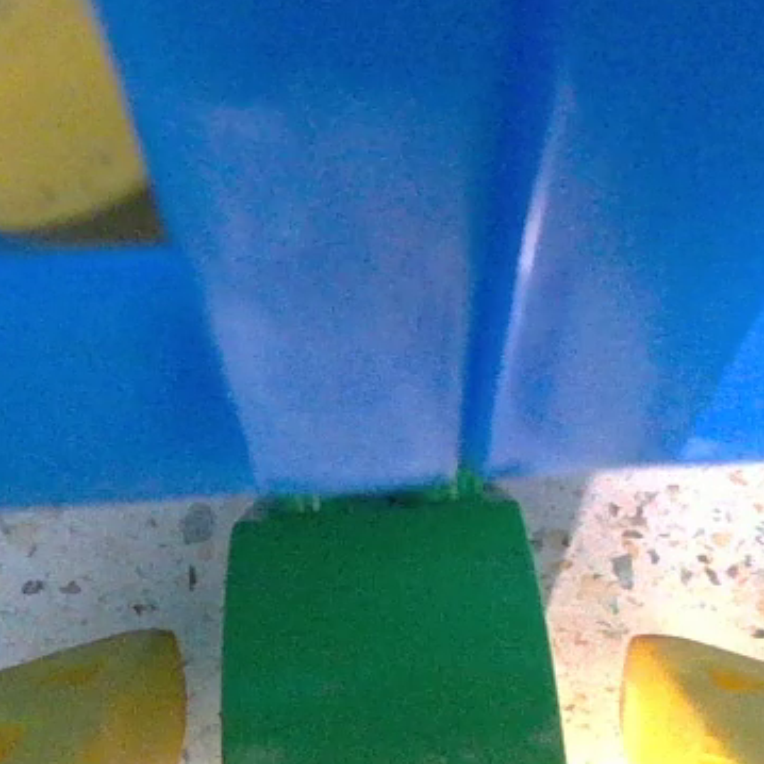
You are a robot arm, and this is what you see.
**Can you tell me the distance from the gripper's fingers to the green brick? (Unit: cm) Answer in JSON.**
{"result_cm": 1.5}

